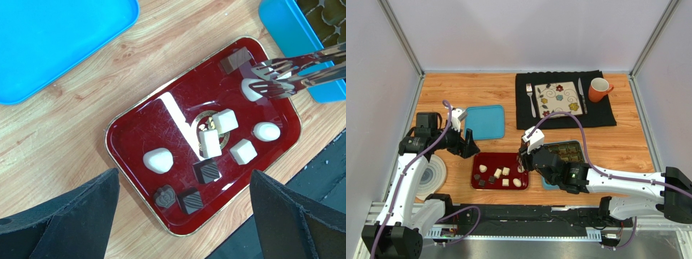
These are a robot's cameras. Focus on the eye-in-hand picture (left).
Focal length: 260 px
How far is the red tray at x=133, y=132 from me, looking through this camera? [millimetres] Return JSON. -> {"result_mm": 300}
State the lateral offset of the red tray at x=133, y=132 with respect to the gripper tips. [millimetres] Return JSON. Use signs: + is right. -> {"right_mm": -61}
